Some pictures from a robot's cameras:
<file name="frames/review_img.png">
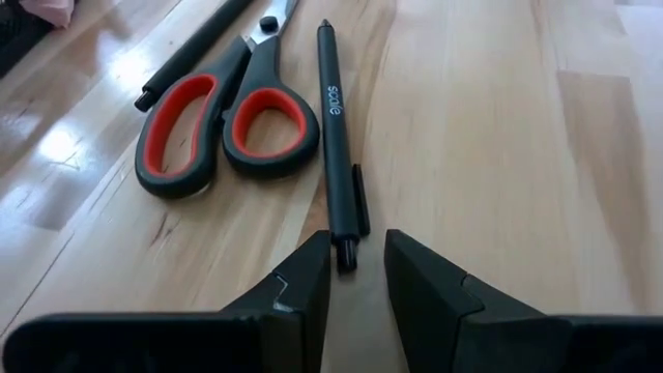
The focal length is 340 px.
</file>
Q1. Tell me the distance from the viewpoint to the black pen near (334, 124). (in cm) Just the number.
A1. 13.6

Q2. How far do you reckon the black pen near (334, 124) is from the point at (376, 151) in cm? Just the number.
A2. 2.1

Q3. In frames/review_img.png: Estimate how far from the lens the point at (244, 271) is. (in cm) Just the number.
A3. 11.0

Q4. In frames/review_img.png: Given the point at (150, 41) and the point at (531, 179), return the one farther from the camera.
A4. point at (150, 41)

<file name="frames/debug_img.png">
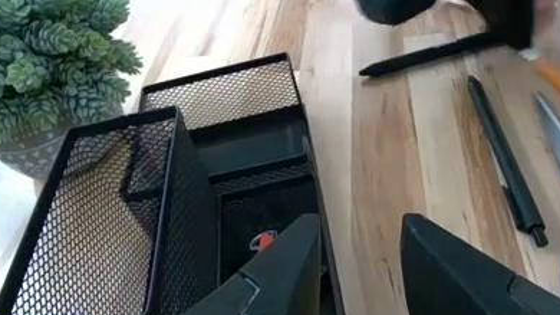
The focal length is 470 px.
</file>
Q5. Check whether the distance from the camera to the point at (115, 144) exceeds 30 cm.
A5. no

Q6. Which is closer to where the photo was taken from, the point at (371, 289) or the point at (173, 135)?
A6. point at (173, 135)

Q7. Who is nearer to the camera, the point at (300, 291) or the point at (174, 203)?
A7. point at (300, 291)

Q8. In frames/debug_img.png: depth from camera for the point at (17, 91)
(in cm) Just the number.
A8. 28.8

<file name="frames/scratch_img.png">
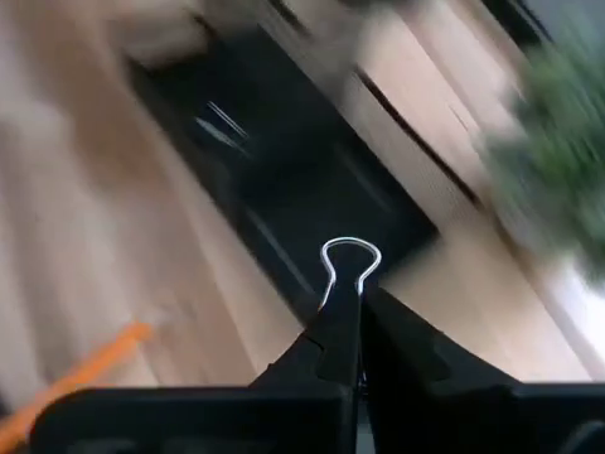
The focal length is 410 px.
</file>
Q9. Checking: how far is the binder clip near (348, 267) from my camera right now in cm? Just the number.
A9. 23.8

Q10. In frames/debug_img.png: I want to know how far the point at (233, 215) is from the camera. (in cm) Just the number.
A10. 25.2

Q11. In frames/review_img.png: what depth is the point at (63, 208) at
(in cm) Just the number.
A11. 12.8

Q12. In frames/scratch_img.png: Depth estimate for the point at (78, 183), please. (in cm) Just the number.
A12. 23.4

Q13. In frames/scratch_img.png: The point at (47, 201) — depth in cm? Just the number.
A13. 22.6

